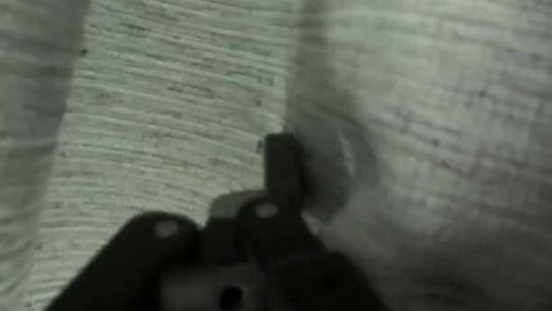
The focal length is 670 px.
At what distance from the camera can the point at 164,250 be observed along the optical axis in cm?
11.3

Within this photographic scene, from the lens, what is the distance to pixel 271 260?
0.108 meters

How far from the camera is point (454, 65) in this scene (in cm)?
11.2

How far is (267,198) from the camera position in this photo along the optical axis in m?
0.131

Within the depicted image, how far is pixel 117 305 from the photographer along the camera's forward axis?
0.328 ft

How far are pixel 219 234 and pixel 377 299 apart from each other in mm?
41

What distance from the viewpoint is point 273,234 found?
12.0cm

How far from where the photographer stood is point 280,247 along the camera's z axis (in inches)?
4.54

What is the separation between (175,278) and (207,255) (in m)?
0.010

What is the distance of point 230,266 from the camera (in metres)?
0.119

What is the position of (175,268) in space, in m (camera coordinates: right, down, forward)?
(-0.017, 0.019, 0.113)

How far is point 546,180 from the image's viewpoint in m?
0.113

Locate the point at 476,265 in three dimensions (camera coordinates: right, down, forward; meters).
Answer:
(0.034, 0.019, 0.118)

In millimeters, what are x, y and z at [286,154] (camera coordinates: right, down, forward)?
(2, 0, 152)
